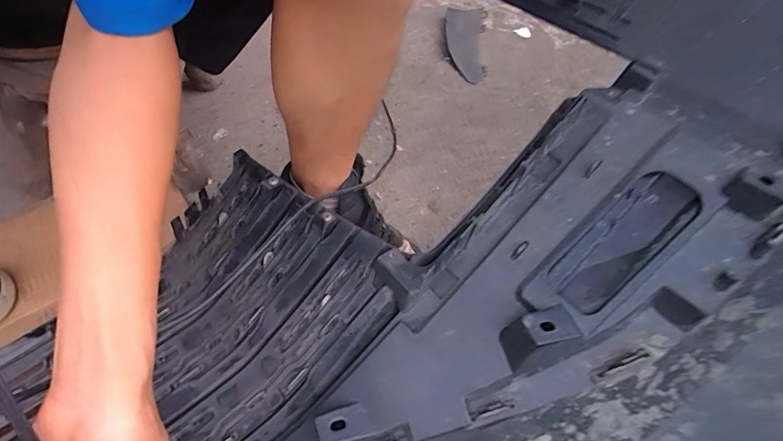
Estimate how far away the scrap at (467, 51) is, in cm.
97.4
